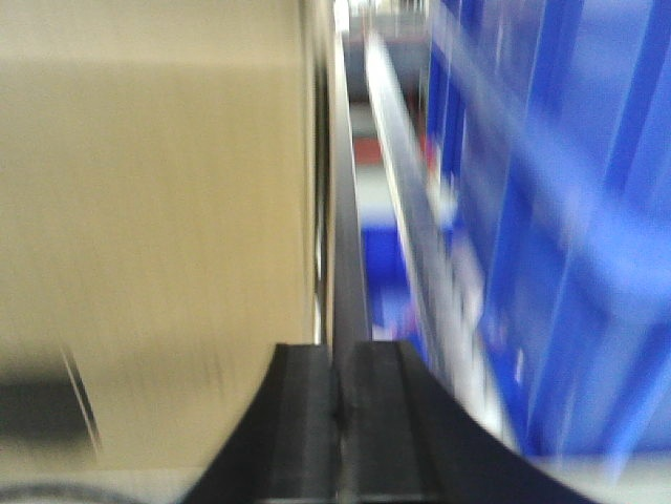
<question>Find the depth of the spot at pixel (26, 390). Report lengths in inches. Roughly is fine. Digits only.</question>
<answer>9</answer>
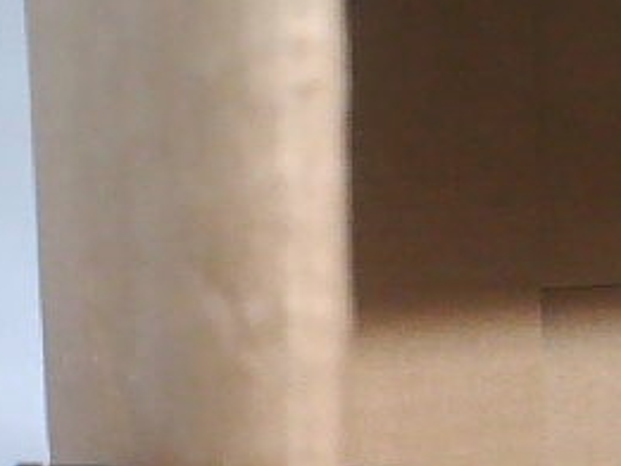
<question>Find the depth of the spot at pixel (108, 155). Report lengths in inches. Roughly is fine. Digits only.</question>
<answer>5</answer>
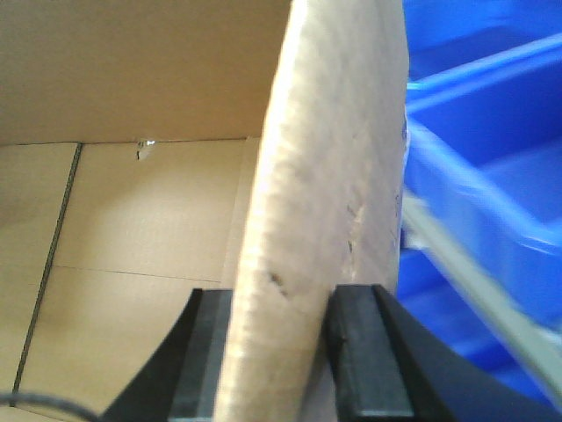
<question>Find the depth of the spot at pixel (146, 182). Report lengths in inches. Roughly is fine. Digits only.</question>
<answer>16</answer>
